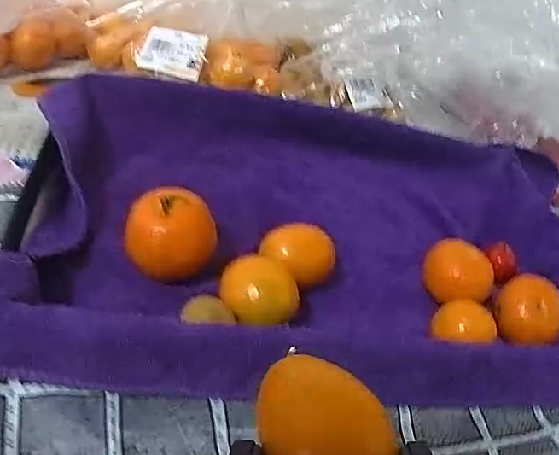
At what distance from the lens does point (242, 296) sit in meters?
0.22

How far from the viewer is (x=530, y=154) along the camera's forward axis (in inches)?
16.06

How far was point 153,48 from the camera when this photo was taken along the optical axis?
40.3cm

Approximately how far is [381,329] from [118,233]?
0.464ft

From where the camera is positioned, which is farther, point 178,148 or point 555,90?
point 555,90

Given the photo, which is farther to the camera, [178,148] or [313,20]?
[313,20]

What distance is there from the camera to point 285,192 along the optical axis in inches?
12.76

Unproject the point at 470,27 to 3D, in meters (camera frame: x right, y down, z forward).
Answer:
(0.149, -0.169, 0.387)

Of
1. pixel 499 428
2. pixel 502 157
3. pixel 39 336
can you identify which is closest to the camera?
pixel 39 336

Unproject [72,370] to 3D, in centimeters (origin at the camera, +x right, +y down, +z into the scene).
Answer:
(-8.0, 5.1, 18.3)

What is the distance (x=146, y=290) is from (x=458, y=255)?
16.3 centimetres

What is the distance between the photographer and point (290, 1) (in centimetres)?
41.9

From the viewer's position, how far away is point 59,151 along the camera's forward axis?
26.9 cm

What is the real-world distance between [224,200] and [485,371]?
17.0cm

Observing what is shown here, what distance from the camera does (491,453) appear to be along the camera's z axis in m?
0.21

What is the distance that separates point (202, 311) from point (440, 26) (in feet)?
1.04

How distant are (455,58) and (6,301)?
365 mm

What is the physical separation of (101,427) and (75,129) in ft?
0.54

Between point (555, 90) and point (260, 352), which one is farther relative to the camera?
point (555, 90)

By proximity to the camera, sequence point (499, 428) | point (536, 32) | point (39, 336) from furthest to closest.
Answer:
point (536, 32) > point (499, 428) > point (39, 336)

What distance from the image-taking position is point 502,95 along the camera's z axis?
406mm

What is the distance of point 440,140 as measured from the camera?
1.249 ft

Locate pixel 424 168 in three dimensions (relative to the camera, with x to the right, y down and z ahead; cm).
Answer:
(10.7, -4.6, 38.3)
